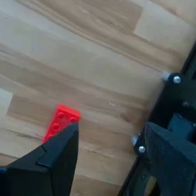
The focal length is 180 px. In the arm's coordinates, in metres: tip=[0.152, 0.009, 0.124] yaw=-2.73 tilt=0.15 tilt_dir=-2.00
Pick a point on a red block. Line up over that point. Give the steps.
Red block: pixel (59, 124)
Where the gripper would land: (93, 87)
Error right in the image ≈ -0.047 m
Error up in the image ≈ -0.050 m
Image right, in the arm's axes = (cos(yaw), sin(yaw)) = (cos(-2.73), sin(-2.73)) = (-0.916, -0.400)
Image up, in the arm's axes = (-sin(yaw), cos(yaw)) = (0.400, -0.916)
Move = error right × image right + error up × image up = -0.047 × (-0.916, -0.400) + (-0.050) × (0.400, -0.916) = (0.023, 0.065) m
New position = tip + move = (0.152, 0.009) + (0.023, 0.065) = (0.175, 0.074) m
Length of the move = √(0.023² + 0.065²) = 0.069 m
Lined up already (within 0.02 m)? 0.069 ≥ 0.02, so no
